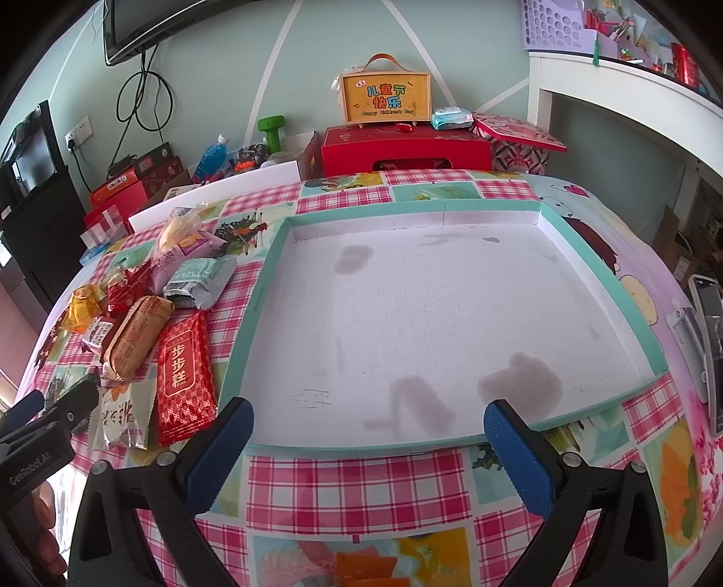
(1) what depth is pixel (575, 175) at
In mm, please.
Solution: 668 mm
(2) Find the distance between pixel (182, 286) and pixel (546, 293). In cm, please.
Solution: 32.9 cm
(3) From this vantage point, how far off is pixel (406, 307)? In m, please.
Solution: 0.209 m
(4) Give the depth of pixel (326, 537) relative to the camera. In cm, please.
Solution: 11.3 cm
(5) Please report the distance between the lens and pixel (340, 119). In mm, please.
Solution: 592 mm
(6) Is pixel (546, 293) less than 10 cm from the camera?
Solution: no
